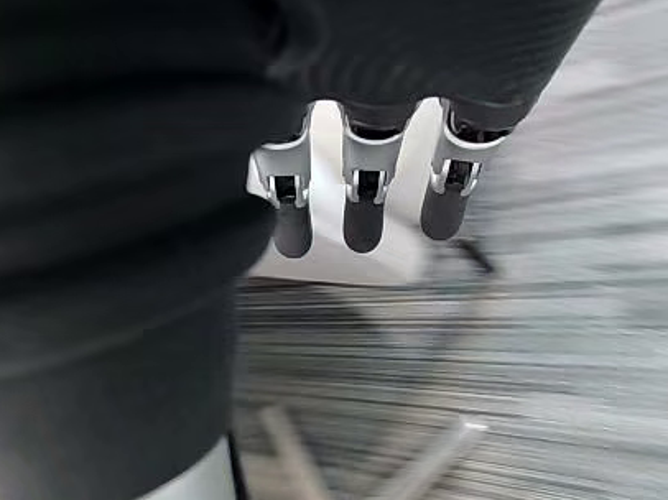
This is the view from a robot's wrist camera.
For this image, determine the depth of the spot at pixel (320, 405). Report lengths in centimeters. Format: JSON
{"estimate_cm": 82.3}

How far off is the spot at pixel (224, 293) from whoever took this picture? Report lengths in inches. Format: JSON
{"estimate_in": 2.6}

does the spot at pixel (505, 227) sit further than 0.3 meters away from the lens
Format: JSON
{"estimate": true}

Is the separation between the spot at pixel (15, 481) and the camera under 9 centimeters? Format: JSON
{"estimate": true}

